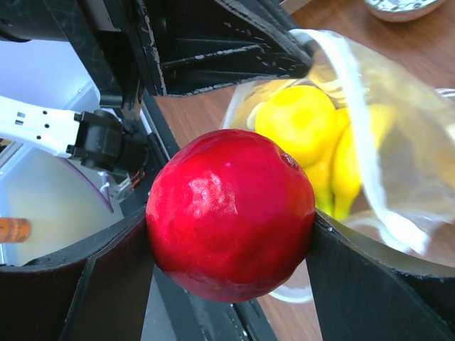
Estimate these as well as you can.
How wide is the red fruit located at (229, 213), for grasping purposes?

It measures about 0.06 metres.

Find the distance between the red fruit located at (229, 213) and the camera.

Roughly 0.09 metres.

